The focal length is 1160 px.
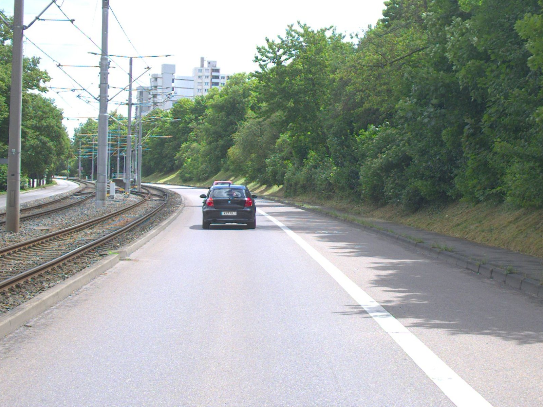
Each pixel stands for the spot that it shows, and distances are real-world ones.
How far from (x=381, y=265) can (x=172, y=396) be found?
14.1 metres

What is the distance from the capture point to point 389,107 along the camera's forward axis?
45164 millimetres

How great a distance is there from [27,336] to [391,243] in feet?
64.6

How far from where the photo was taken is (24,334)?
37.5 feet

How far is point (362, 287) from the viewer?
1732 cm

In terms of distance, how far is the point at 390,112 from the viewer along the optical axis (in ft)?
171

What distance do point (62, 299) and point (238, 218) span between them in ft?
71.1

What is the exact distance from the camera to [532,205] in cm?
2657

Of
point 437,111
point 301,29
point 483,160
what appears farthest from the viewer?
point 301,29

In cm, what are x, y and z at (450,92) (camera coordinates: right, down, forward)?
(509, -314, 3312)

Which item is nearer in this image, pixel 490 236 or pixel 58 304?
pixel 58 304

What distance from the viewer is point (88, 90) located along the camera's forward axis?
193 feet

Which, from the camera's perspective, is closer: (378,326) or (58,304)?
(378,326)

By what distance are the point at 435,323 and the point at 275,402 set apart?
5.09 metres

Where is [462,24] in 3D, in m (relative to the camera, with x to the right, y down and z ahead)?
(5.46, -5.10, 33.28)

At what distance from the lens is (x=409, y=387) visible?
8.80m

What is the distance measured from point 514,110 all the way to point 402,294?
1488 centimetres

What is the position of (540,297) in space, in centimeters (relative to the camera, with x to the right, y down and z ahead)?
(369, 129, 1595)

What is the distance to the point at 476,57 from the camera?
31.2m

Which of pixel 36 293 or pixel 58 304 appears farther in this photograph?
pixel 36 293

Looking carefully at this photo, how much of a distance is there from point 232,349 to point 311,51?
60.7m

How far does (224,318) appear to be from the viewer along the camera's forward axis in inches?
516

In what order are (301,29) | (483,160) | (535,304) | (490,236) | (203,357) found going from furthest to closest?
(301,29) > (483,160) > (490,236) > (535,304) > (203,357)
